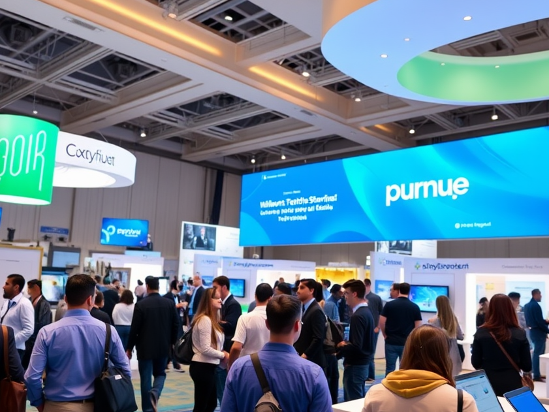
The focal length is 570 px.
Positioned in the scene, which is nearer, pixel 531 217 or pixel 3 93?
pixel 531 217

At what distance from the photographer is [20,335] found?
193 inches

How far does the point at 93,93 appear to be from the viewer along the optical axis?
13.7m

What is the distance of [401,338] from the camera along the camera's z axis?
6.46 meters

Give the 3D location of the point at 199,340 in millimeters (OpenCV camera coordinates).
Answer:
(-569, 1020, 4333)

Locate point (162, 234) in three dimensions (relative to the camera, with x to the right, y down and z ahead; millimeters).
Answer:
(-3757, 943, 19249)

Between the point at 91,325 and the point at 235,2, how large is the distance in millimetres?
7514

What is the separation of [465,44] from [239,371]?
9.14 m

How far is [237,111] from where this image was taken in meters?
14.3

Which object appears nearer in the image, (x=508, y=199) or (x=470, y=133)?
(x=508, y=199)

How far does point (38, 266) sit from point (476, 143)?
641 cm

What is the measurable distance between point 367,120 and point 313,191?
3669mm

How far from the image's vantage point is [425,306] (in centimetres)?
1064

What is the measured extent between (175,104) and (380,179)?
18.3 feet

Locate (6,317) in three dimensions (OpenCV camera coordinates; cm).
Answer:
(-232, 97, 500)

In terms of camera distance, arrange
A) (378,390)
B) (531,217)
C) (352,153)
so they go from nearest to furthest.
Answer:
(378,390) → (531,217) → (352,153)

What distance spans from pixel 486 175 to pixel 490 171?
0.08 metres

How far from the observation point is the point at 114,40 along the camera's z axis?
9.25m

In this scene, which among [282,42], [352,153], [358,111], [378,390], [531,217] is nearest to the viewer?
[378,390]

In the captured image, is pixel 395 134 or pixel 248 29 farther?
pixel 395 134

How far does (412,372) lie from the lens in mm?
1941

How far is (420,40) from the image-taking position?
4.28 m

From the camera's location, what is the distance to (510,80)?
5656 millimetres
